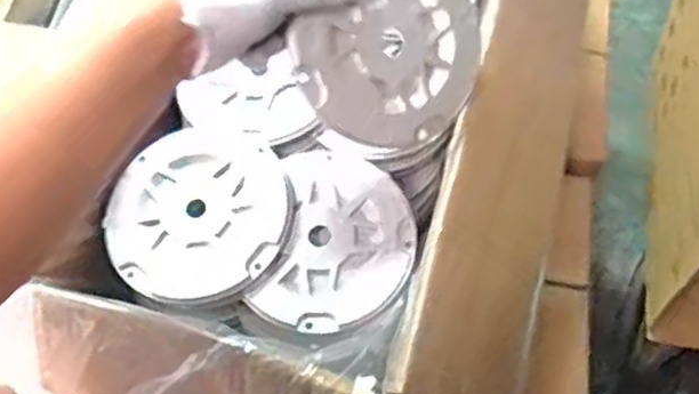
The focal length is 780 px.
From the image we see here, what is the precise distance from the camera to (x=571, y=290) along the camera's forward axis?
0.711 m

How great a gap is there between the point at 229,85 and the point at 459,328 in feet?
0.888

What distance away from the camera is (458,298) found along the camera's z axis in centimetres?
53.1

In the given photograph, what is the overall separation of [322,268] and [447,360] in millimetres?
112

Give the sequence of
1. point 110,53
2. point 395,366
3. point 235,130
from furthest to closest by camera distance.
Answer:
point 235,130
point 395,366
point 110,53

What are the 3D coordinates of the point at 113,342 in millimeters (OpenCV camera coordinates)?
(-153, 94, 516)

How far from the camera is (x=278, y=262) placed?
571 millimetres

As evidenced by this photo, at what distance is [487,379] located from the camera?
0.555m

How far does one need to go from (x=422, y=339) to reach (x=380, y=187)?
0.132m

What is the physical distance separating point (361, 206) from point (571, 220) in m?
0.244

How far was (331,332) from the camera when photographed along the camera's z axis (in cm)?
55.6

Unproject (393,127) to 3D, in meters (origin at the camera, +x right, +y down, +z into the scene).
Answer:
(0.030, -0.047, 0.527)

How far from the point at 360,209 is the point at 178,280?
0.141 m

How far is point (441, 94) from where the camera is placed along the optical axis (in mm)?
533

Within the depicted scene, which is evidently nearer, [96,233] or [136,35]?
[136,35]

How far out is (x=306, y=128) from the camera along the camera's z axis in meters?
0.628

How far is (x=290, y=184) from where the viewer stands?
0.597m

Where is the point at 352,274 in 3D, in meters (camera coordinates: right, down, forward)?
(0.002, 0.056, 0.571)

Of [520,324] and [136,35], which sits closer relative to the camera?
[136,35]

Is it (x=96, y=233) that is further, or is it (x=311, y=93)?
(x=96, y=233)

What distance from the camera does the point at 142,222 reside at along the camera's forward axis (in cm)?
58.5

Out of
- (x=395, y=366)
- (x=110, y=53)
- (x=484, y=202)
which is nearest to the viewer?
(x=110, y=53)

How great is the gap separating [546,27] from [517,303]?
23.4 cm
